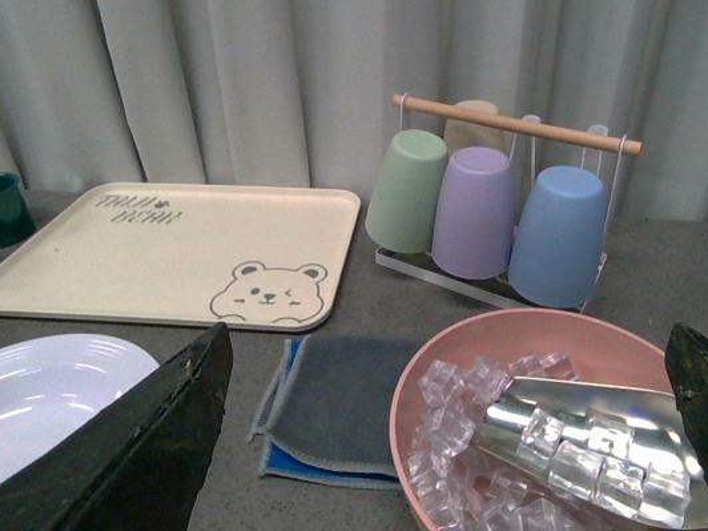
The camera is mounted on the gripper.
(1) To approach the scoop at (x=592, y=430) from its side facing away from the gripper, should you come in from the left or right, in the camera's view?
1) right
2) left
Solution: 1)
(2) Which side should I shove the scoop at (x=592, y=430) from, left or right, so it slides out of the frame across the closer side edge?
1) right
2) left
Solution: 2)
